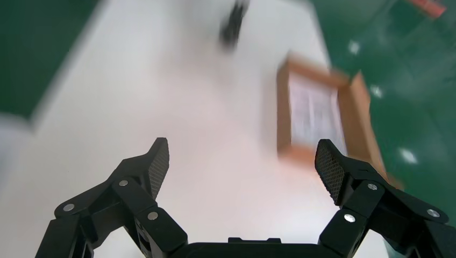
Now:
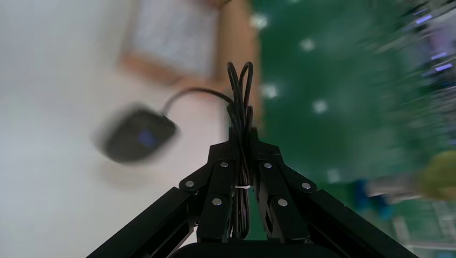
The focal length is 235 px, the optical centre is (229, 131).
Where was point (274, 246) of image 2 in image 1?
on the gripper
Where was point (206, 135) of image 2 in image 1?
hidden
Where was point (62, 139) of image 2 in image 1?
[252, 220]
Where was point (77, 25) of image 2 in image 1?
[242, 119]
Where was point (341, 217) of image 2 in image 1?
on the gripper
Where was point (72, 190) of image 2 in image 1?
out of view
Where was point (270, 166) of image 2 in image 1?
on the gripper
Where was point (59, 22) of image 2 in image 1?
[231, 120]
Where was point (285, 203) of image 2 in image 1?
on the gripper
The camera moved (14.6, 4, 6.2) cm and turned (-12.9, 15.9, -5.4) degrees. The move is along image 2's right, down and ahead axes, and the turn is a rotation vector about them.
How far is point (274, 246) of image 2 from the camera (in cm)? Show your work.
In image 1: it moves with the camera, so can't triangulate
Depth ≈ 6.8 cm
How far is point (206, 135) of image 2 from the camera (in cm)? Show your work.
In image 1: hidden, so can't triangulate
Depth ≈ 42.1 cm
